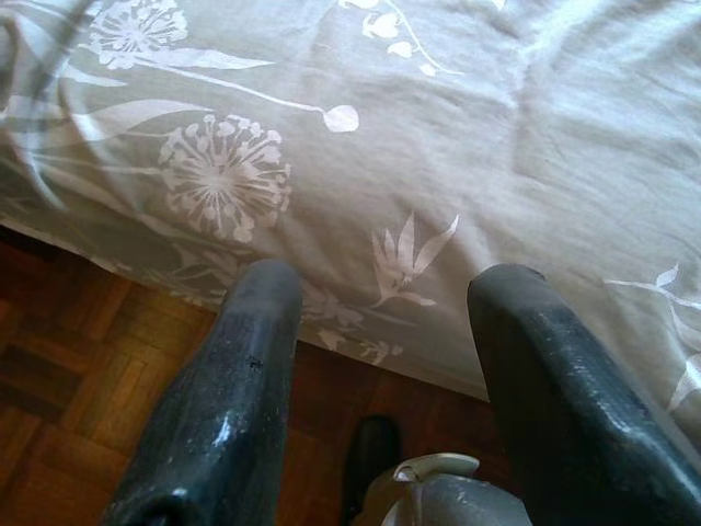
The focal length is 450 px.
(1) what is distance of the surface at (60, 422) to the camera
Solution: 66.0 cm.
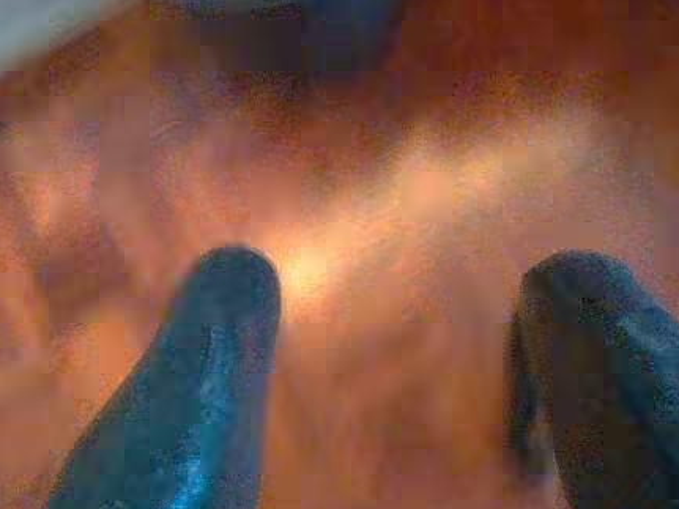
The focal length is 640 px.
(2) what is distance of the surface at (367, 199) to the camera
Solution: 67.7 cm.
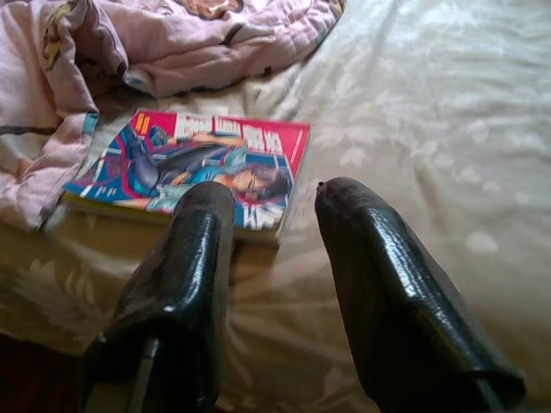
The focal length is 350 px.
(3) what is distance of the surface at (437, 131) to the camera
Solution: 36.6 cm.
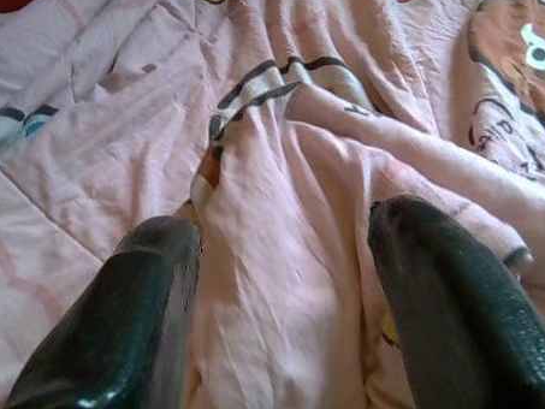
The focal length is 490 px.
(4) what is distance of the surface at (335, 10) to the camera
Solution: 54.9 cm.
